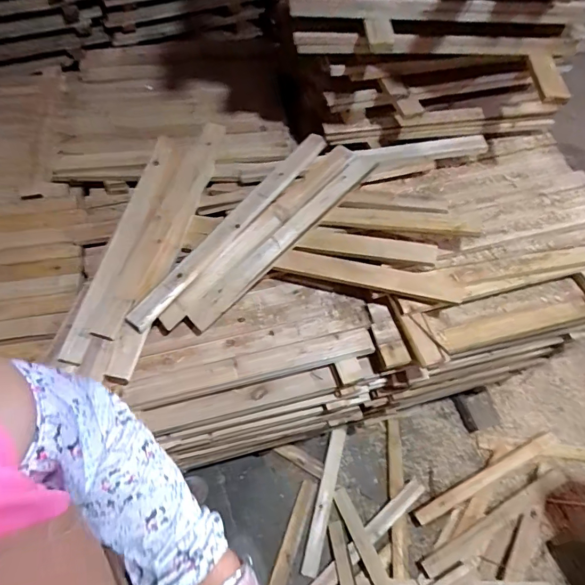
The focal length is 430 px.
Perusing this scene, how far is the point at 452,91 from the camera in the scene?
87.0 centimetres

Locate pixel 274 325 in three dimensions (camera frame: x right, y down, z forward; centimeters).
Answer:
(-3.4, 5.9, 77.5)

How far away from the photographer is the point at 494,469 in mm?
1214

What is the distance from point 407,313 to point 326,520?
2.348ft

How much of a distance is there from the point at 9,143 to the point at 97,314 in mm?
516

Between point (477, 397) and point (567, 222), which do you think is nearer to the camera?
point (567, 222)

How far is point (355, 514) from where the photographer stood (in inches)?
45.84

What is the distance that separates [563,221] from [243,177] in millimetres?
625

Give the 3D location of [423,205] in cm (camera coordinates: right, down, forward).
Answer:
(23.9, -15.8, 77.6)

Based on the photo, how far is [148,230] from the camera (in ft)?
2.637

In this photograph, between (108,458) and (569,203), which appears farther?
(569,203)

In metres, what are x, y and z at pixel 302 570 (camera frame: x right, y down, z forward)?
(0.025, 0.721, 1.108)

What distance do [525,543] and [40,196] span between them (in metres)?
1.434

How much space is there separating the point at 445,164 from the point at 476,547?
0.970 m

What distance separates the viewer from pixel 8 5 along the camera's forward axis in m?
1.158

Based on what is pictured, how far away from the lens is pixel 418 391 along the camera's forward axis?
3.120 feet

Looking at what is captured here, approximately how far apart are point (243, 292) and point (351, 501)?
776 mm

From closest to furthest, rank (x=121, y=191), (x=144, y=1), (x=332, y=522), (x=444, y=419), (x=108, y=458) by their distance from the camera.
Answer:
(x=108, y=458), (x=121, y=191), (x=144, y=1), (x=332, y=522), (x=444, y=419)

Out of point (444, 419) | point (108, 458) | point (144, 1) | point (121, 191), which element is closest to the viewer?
point (108, 458)

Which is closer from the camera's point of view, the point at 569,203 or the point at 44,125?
the point at 569,203

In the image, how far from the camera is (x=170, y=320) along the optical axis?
734mm

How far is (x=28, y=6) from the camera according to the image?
1.152m

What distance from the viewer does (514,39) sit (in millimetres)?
731
